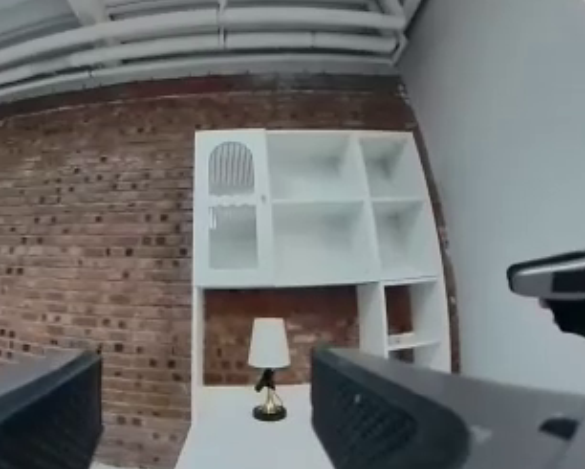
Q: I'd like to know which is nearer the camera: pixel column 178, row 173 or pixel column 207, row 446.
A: pixel column 207, row 446
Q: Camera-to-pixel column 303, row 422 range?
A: about 0.99 metres
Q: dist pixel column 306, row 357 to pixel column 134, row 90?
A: about 1.79 metres
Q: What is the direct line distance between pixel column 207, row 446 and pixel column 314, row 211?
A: about 0.98 metres
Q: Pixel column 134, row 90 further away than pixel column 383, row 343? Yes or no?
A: yes
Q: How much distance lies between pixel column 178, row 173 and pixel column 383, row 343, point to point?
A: about 1.23 metres
